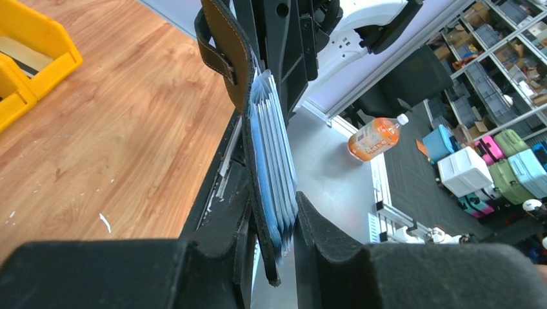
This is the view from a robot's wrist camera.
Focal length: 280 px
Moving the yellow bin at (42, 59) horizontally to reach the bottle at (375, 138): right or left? right
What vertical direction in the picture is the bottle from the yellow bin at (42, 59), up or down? down
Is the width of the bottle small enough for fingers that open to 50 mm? no
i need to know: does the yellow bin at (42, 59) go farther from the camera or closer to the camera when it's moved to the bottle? farther
